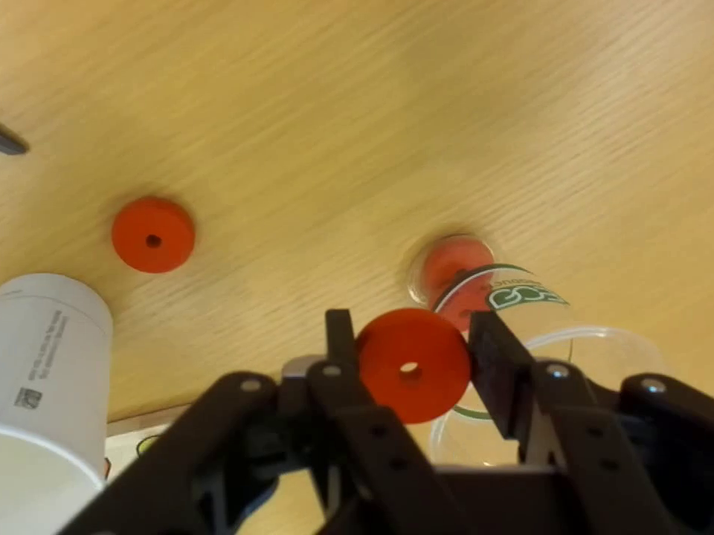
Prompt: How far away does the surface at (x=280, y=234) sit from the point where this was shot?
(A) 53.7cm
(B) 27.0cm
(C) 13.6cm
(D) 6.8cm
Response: B

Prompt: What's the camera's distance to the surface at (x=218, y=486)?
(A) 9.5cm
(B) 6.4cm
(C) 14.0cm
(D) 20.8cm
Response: A

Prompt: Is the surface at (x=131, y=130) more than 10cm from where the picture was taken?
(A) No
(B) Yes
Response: B

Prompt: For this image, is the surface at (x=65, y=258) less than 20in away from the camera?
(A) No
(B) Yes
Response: B

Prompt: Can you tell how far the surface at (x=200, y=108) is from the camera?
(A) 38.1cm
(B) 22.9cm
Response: B

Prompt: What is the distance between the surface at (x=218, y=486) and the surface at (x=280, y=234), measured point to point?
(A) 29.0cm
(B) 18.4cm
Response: B

